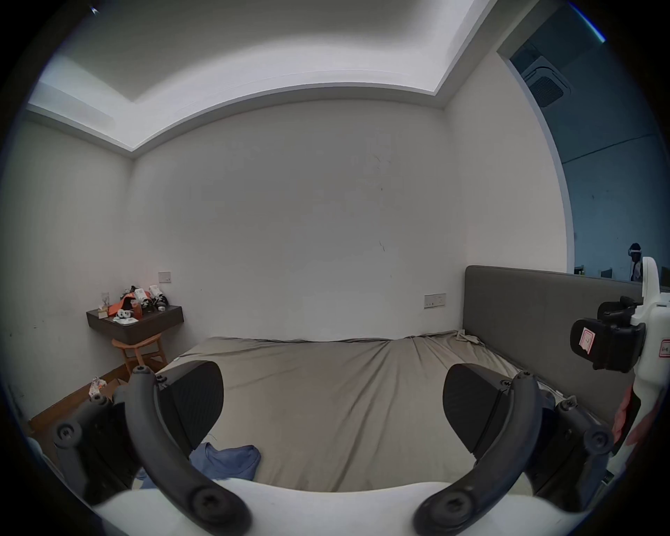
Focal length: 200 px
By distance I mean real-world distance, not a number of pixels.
1. Kindly provide the distance between pixel (295, 361) and pixel (456, 265).
Roughly 128 cm in a straight line.
2. Kindly provide the distance between pixel (420, 189) and pixel (274, 211).
Roughly 104 cm in a straight line.
3. Kindly provide the distance between pixel (364, 341) and pixel (259, 431).
Roughly 93 cm in a straight line.
4. Tell me the depth offset from pixel (259, 431) to pixel (295, 361).
It's 54 cm farther away.
5. Report the depth value at pixel (420, 189).
Depth: 126 cm.
6. How far is pixel (329, 352) from where the picture was taken?
Estimated at 116 cm.
